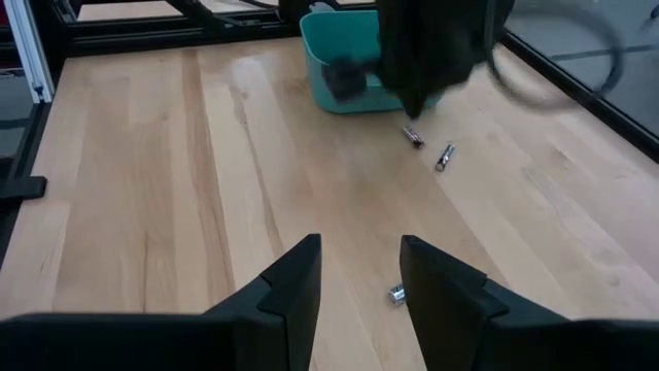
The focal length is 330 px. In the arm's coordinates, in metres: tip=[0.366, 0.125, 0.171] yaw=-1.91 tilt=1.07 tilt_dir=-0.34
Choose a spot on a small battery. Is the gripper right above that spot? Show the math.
Small battery: pixel (443, 163)
Where the gripper would land: below the picture
Offset right in the picture ≈ 0.120 m
Offset up in the picture ≈ 0.222 m
Picture right, in the arm's axes = (cos(yaw), sin(yaw)) = (cos(-1.91), sin(-1.91)) = (-0.333, -0.943)
Picture up, in the arm's axes = (-sin(yaw), cos(yaw)) = (0.943, -0.333)
Move = offset right × picture right + offset up × picture up = 0.120 × (-0.333, -0.943) + 0.222 × (0.943, -0.333) = (0.169, -0.187) m
Target = tip + move = (0.366, 0.125) + (0.169, -0.187) = (0.535, -0.062) m
Length of the move = √(0.169² + (-0.187)²) = 0.252 m
Lined up (within 0.02 m)? 0.252 ≥ 0.02, so no
